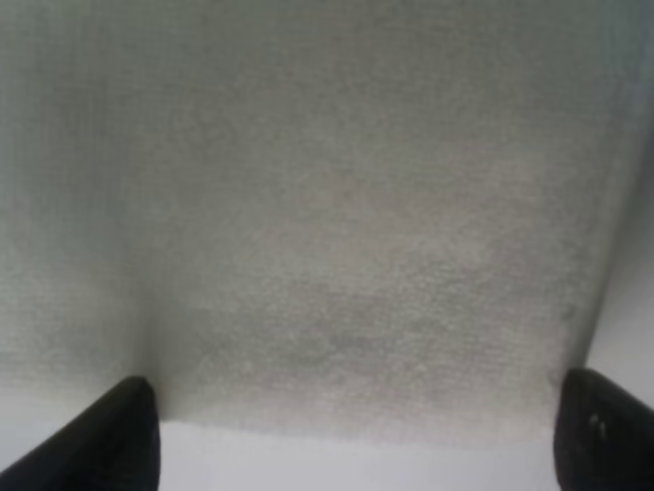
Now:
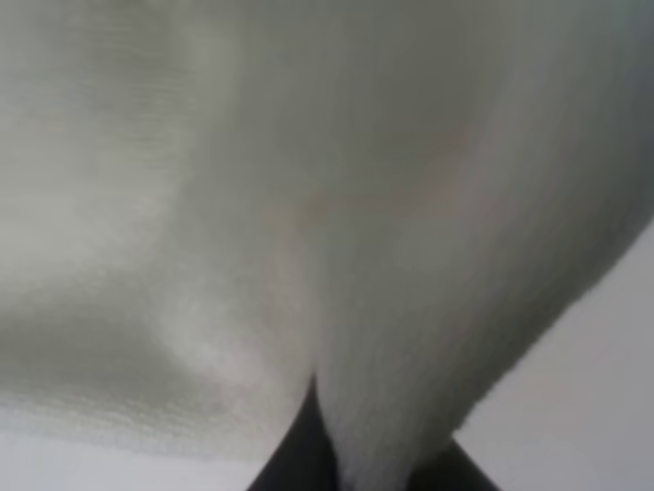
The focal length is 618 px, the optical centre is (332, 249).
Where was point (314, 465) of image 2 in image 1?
on the gripper
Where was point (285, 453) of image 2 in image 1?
on the gripper
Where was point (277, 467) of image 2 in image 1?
on the gripper
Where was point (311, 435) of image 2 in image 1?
on the gripper
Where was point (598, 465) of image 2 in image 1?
out of view
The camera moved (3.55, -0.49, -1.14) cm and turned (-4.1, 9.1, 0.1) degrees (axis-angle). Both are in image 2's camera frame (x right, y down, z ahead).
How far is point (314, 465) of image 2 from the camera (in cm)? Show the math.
In image 1: it moves with the camera, so can't triangulate
Depth ≈ 8.7 cm
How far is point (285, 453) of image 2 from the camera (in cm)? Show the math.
In image 1: it moves with the camera, so can't triangulate
Depth ≈ 9.0 cm
